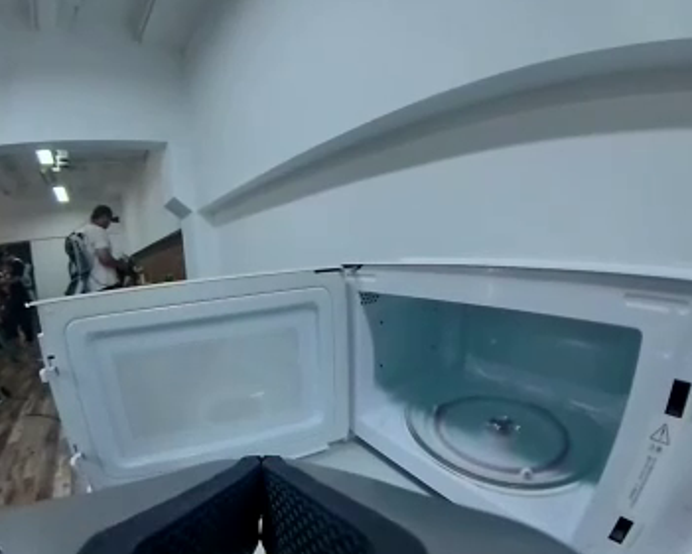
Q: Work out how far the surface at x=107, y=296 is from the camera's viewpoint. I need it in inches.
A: roughly 8.7 inches
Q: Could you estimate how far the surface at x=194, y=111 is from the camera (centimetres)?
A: roughly 213.0 centimetres
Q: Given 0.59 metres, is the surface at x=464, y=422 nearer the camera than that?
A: yes
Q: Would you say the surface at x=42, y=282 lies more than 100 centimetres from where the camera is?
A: yes
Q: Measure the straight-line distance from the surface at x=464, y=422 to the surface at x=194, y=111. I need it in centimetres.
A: roughly 274.3 centimetres
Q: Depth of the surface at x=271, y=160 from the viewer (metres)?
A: roughly 1.507 metres
